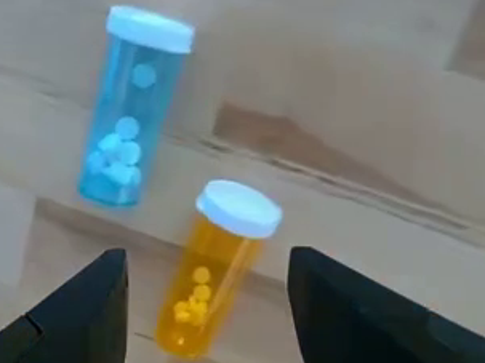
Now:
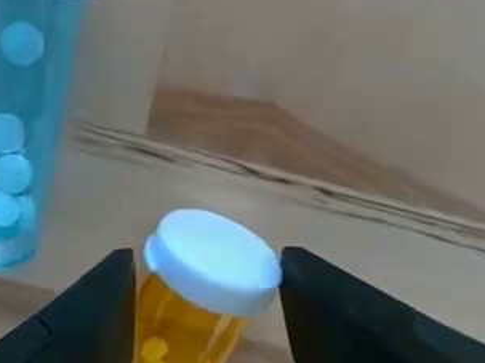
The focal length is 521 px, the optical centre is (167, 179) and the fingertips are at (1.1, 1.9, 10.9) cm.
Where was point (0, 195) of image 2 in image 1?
[120, 165]
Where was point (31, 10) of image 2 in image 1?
[153, 60]
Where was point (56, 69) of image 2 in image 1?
[163, 94]
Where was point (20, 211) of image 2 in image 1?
[131, 175]
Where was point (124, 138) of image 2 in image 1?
[198, 137]
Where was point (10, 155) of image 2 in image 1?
[129, 141]
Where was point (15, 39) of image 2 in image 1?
[140, 73]
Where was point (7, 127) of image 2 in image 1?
[129, 124]
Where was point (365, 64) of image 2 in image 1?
[349, 100]
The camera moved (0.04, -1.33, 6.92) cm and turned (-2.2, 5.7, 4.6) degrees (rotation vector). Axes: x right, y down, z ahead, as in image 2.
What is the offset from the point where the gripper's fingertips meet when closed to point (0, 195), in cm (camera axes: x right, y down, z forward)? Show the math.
Match in image 1: (120, 165)
Lens distortion: small
Without the rotation = (120, 165) rotated by (2.2, -5.7, -4.6) degrees = (65, 151)
Shift in x = 65 - 0 = 65 px
Pixels from centre = 65 - 167 = -102 px
Depth = (focal length * move right - pixels from centre * move ahead) / shift = (521 * 0.04 - (-102) * 6.92) / 65 = (20.84 - (-705.84)) / 65 = 726.68 / 65 = 11.2 cm
Right of the camera = (x - centre x) * depth / focal length = (0 - 167) * 11.2 / 521 = -3.6 cm
Down from the camera = (y - centre y) * depth / focal length = (195 - 179) * 11.2 / 521 = 0.3 cm
Offset = (right, down, depth) - fingertips = (-3.6, 0.3, 11.2) - (1.1, 1.9, 10.9) = (-4.7, -1.6, 0.3) cm
Would closing now pinch that exact spot? maybe
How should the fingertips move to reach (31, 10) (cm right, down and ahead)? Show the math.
Match in image 1: (153, 60)
Lens distortion: small
Without the rotation = (153, 60) rotated by (2.2, -5.7, -4.6) degrees = (90, 41)
Shift in x = 90 - 31 = 59 px
Pixels from centre = 90 - 167 = -77 px
Depth = (focal length * move right - pixels from centre * move ahead) / shift = (521 * 0.04 - (-77) * 6.92) / 59 = (20.84 - (-532.84)) / 59 = 553.68 / 59 = 9.4 cm
Right of the camera = (x - centre x) * depth / focal length = (31 - 167) * 9.4 / 521 = -2.5 cm
Down from the camera = (y - centre y) * depth / focal length = (10 - 179) * 9.4 / 521 = -3.0 cm
Offset = (right, down, depth) - fingertips = (-2.5, -3.0, 9.4) - (1.1, 1.9, 10.9) = (-3.6, -4.9, -1.5) cm
Would closing now pinch that exact spot? no
